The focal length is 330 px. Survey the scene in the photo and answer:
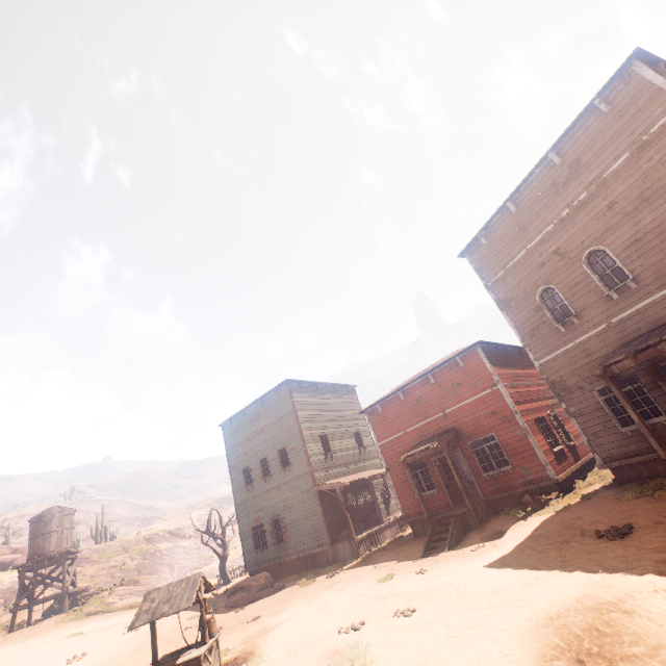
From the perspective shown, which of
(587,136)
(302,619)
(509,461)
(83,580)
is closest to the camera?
(302,619)

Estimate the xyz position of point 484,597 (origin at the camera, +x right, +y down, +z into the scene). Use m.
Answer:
(3.31, 5.80, 7.29)

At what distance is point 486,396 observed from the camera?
15.1 metres

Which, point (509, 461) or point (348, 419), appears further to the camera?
point (348, 419)

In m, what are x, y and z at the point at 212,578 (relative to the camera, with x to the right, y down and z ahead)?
(-12.45, 25.39, 34.50)

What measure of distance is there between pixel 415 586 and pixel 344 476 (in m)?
13.1

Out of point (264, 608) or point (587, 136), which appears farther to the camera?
point (264, 608)

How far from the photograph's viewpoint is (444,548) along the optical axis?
12445mm

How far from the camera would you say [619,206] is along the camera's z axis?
10.5 metres

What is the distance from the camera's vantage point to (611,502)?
9906 mm

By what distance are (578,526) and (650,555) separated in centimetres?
311

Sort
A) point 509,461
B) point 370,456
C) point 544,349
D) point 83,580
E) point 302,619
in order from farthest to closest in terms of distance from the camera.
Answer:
point 83,580, point 370,456, point 509,461, point 544,349, point 302,619

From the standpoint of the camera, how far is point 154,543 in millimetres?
41875

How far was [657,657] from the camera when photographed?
3.98 m

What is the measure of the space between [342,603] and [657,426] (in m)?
11.2

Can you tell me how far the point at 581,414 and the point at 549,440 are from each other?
319cm

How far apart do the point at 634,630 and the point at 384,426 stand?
14767mm

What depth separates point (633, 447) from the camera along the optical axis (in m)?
10.9

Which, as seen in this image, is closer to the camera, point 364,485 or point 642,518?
point 642,518

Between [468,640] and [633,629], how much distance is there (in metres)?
2.52

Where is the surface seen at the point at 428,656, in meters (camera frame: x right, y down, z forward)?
(1.65, 5.61, 5.79)

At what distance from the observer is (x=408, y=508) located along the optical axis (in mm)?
17609

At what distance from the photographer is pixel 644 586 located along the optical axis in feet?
18.0
